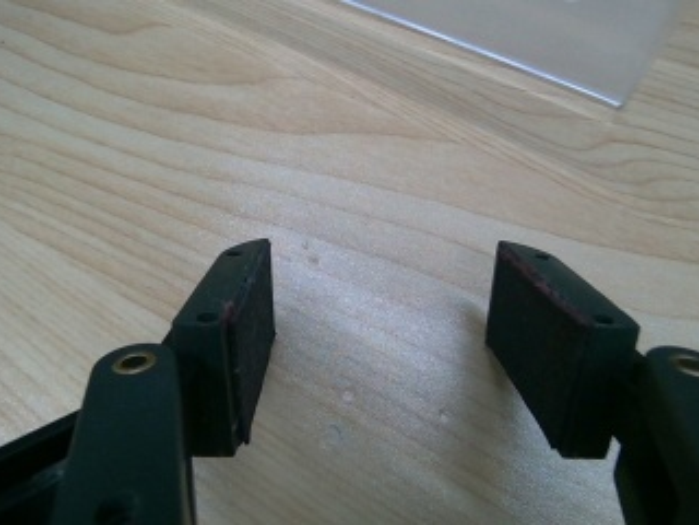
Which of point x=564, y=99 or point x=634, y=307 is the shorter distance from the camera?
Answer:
point x=634, y=307
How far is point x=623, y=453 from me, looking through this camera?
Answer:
2.7 inches
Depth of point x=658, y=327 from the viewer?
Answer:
4.5 inches
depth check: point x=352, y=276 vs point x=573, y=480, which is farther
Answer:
point x=352, y=276
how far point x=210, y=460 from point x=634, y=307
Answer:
4.2 inches
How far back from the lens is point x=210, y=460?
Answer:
3.9 inches
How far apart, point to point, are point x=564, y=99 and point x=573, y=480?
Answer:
4.5 inches
